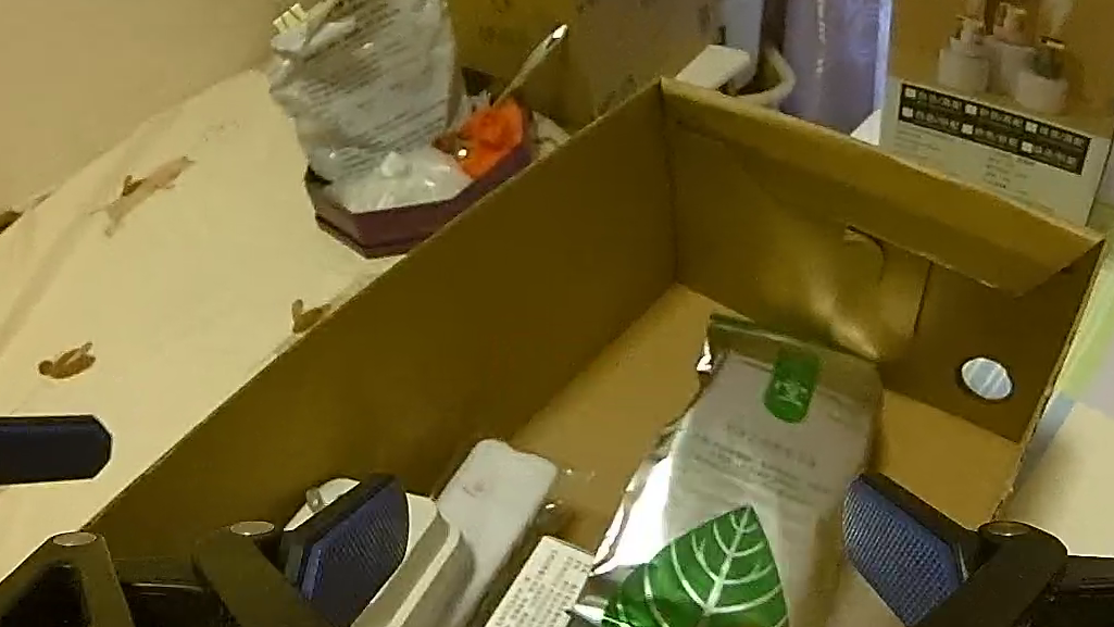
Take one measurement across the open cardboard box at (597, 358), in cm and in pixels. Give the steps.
Real span ≈ 17.6 cm
Opposite edges: (594, 124), (601, 536)
Apparent span = sqrt((601 - 594)^2 + (536 - 124)^2) = 412 px
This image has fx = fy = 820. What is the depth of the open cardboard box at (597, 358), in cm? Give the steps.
Depth = focal length * real span / apparent span = 820 * 17.6 / 412 = 35.0 cm
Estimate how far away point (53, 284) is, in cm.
99.0
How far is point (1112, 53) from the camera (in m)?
0.327
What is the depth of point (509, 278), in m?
0.333
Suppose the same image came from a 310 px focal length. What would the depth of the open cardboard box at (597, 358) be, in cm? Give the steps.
Depth = focal length * real span / apparent span = 310 * 17.6 / 412 = 13.2 cm
